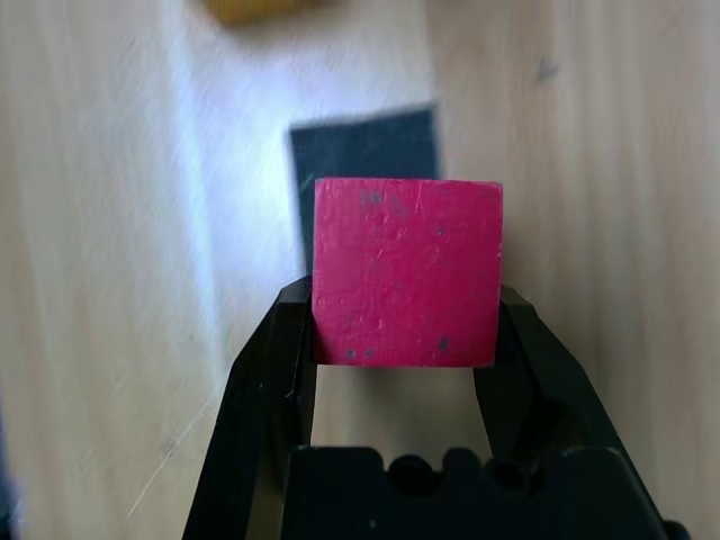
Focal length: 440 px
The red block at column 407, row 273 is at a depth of 10 centimetres.
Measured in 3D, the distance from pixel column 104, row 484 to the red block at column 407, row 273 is 15 centimetres.
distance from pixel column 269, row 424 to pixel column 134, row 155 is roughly 13 centimetres
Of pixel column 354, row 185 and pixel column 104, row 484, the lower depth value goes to pixel column 354, row 185.
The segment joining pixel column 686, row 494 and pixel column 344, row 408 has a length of 12 centimetres.
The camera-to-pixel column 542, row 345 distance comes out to 9 centimetres.
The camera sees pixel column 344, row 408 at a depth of 16 centimetres.
